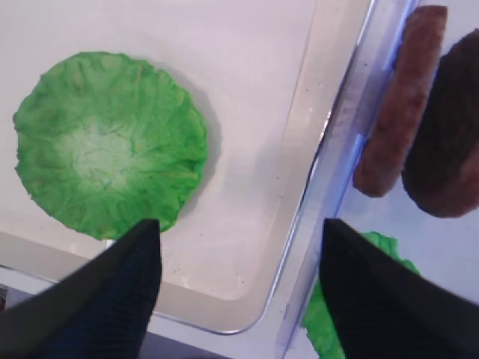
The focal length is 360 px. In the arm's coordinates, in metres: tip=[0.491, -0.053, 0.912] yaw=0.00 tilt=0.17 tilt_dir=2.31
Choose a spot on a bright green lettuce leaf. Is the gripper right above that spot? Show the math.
Bright green lettuce leaf: pixel (114, 145)
Going straight down, the gripper lands at: (260, 159)
Error right in the picture ~ -0.091 m
Error up in the picture ~ 0.010 m
Picture right, in the arm's axes = (cos(yaw), sin(yaw)) = (cos(0.00), sin(0.00)) = (1.000, 0.000)
Picture up, in the arm's axes = (-sin(yaw), cos(yaw)) = (0.000, 1.000)
Move = error right * picture right + error up * picture up = -0.091 * (1.000, 0.000) + 0.010 * (0.000, 1.000) = (-0.091, 0.010) m
Goal = tip + move = (0.491, -0.053) + (-0.091, 0.010) = (0.400, -0.043) m
Distance to move = sqrt((-0.091)**2 + 0.010**2) = 0.092 m
Lined up (within 0.02 m)? 0.092 >= 0.02, so no
